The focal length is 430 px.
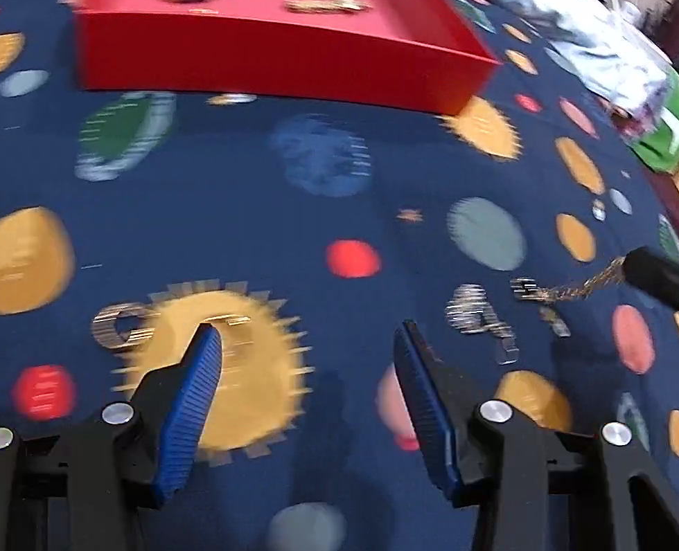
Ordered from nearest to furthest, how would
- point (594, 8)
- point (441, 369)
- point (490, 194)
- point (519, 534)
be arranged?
point (519, 534)
point (441, 369)
point (490, 194)
point (594, 8)

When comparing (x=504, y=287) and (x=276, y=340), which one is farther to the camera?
(x=504, y=287)

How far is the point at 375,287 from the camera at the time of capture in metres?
0.19

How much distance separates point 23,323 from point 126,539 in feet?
0.39

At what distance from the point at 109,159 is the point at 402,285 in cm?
14.7

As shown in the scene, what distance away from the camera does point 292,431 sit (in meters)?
0.15

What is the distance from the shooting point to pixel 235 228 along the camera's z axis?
178mm

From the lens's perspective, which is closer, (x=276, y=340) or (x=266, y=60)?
(x=276, y=340)

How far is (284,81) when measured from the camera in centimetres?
21.2

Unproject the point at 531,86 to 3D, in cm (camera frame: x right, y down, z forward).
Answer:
(18.6, -17.2, 34.6)

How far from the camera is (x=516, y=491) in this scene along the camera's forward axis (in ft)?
0.20

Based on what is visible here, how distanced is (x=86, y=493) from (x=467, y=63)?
0.865 ft

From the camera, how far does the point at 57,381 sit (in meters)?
0.12

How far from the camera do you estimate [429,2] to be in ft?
0.92

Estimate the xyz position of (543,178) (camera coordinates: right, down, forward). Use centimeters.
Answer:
(14.7, -6.4, 27.4)

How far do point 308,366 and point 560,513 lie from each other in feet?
0.48

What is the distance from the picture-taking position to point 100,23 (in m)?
0.15

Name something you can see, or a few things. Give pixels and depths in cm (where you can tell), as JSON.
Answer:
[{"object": "thin gold chain", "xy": [583, 286]}, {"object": "gold watch", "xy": [330, 7], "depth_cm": 28.7}, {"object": "ring", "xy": [118, 327]}, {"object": "red tray", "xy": [278, 64], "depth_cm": 20.1}]
